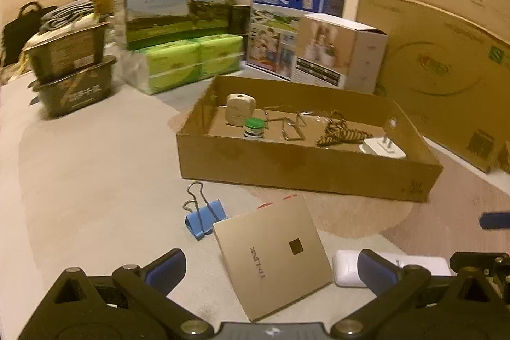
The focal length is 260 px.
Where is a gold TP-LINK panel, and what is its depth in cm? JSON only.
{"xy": [274, 258], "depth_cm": 21.3}
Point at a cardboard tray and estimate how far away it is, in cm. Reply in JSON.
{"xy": [417, 182], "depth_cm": 30.8}
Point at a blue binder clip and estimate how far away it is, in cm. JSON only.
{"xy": [205, 215], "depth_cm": 25.8}
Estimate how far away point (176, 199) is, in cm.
28.9
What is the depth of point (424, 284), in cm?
7.8
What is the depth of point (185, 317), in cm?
6.3
